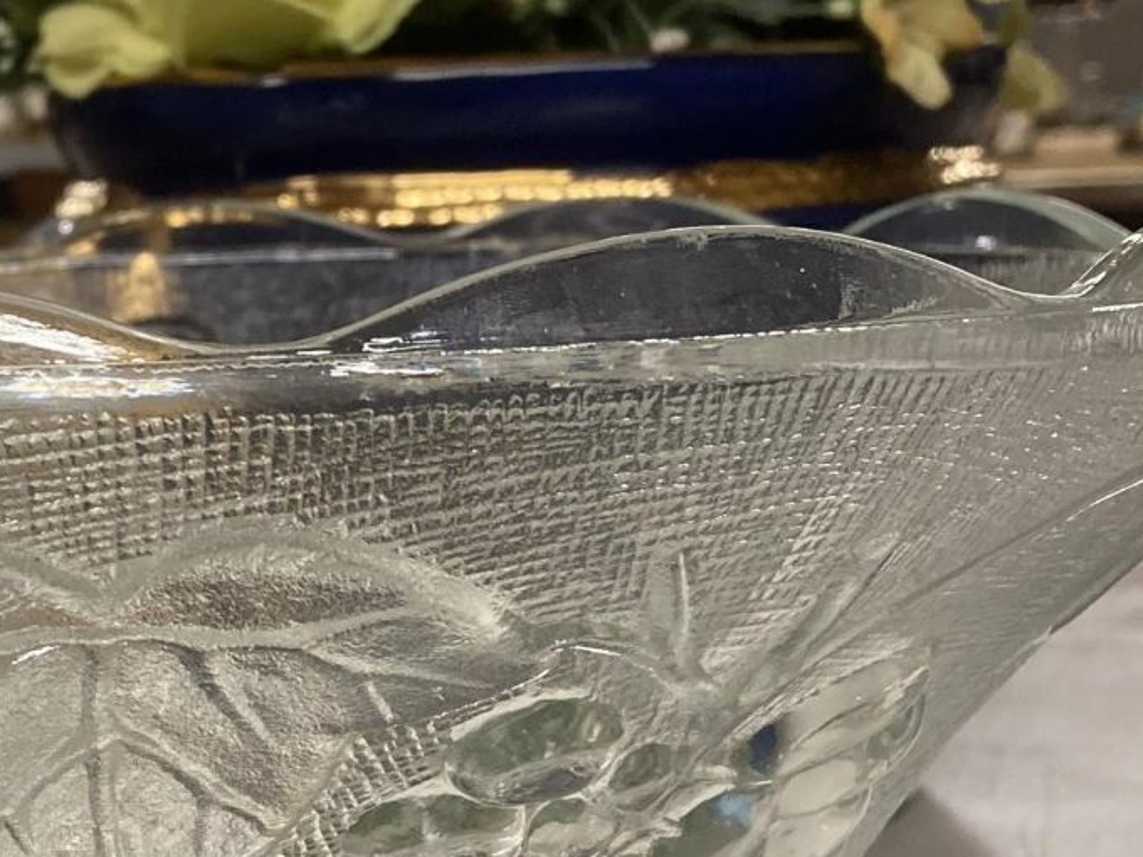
Q: Which of pixel (249, 740) or the dark blue ceramic planter is the shorter distance from the camera? Reply in plain English.
A: Pixel (249, 740), it seems.
Q: From where this photo was taken, how far away is pixel (821, 412) (inches)? No need to be exact. Reply in plain English.
A: Around 25 inches.
Q: Length of the straight line joining pixel (44, 837) and the dark blue ceramic planter seen at (543, 128) (inches)? No need to be exact. Reply in plain English.
A: Approximately 17 inches.
Q: Estimate the distance that separates pixel (826, 612) and pixel (249, 740). I need it in inches. No need to be exact. Reply in plain English.
A: That's roughly 4 inches.
Q: please estimate depth for pixel (826, 612)
I need it in inches. No need to be exact. Reply in plain English.
A: About 26 inches from the camera.
